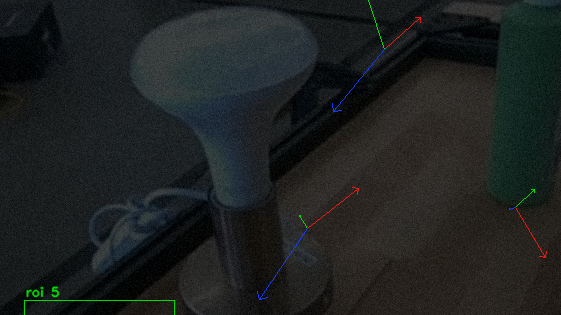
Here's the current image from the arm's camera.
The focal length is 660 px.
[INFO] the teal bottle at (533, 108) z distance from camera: 43.4 cm
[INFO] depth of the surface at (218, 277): 40.7 cm
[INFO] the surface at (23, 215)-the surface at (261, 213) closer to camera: the surface at (261, 213)
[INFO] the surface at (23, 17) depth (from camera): 312.9 cm
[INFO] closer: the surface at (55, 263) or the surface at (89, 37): the surface at (55, 263)
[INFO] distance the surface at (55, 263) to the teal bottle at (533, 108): 165.1 cm
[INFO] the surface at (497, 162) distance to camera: 46.8 cm
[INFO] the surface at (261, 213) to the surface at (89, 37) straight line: 322.0 cm
